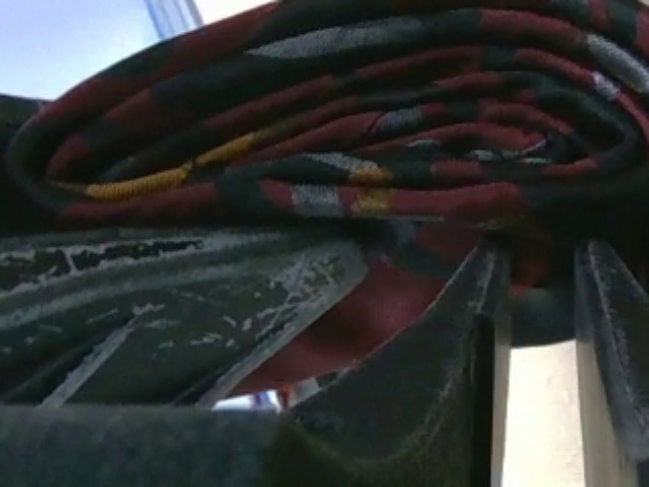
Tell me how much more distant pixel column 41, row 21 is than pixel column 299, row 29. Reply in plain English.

The extra depth of pixel column 41, row 21 over pixel column 299, row 29 is 19.4 inches.

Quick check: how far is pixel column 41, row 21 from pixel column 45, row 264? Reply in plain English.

A straight line from pixel column 41, row 21 to pixel column 45, row 264 would be 21.9 inches long.

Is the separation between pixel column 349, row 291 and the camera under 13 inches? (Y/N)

Y

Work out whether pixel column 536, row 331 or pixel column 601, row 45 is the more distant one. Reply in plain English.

Out of pixel column 536, row 331 and pixel column 601, row 45, the one further from the camera is pixel column 536, row 331.

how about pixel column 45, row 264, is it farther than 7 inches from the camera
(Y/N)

N

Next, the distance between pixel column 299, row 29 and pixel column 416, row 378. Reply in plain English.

Pixel column 299, row 29 and pixel column 416, row 378 sit about 2.9 inches from each other.

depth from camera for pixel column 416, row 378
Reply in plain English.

The picture puts pixel column 416, row 378 at a depth of 3.5 inches.

